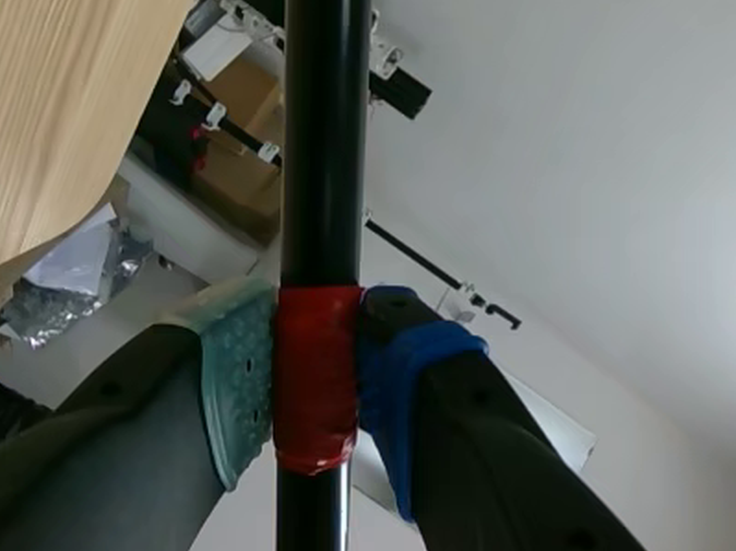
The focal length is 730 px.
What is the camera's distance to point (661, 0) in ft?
4.336

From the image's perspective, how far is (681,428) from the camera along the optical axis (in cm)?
251.2

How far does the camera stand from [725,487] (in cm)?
248.8

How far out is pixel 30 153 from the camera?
1.212 feet

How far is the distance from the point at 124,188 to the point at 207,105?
0.469 meters

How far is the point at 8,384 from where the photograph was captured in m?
2.226

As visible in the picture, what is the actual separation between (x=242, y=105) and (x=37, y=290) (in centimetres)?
80.9

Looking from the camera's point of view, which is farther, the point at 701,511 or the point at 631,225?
the point at 701,511

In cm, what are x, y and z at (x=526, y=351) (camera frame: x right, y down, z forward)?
(55.5, 26.5, 251.4)

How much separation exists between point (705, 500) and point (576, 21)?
180.9 centimetres

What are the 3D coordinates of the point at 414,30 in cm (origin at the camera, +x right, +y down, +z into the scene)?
(11.2, -59.3, 175.0)

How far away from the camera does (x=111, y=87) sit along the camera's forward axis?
0.400m

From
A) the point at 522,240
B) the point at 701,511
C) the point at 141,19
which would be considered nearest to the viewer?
the point at 141,19

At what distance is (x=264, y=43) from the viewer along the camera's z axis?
213.5cm

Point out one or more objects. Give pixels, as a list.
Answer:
- rod [327,128]

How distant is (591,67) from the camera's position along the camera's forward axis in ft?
5.026

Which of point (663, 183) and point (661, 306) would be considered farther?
point (661, 306)

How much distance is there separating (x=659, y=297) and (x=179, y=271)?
1488 millimetres
